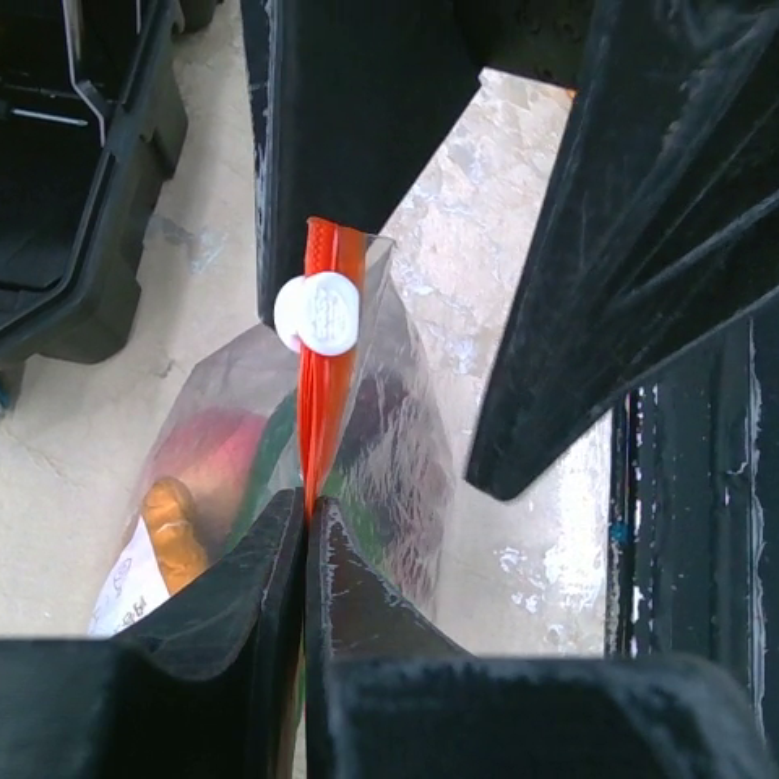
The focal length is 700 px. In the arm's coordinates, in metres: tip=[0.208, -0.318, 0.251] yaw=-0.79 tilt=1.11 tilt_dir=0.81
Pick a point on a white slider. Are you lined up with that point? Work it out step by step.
White slider: pixel (318, 299)
Going straight down, the gripper lands at: (357, 556)
Gap right in the picture ≈ 0.003 m
Gap up in the picture ≈ 0.036 m
Picture right, in the arm's axes = (cos(yaw), sin(yaw)) = (cos(-0.79), sin(-0.79)) = (0.704, -0.710)
Picture up, in the arm's axes = (-sin(yaw), cos(yaw)) = (0.710, 0.704)
Move = gap right × picture right + gap up × picture up = 0.003 × (0.704, -0.710) + 0.036 × (0.710, 0.704) = (0.028, 0.023) m
Goal = tip + move = (0.208, -0.318) + (0.028, 0.023) = (0.236, -0.295) m
Length of the move = √(0.028² + 0.023²) = 0.036 m
Lined up (within 0.02 m)? 0.036 ≥ 0.02, so no
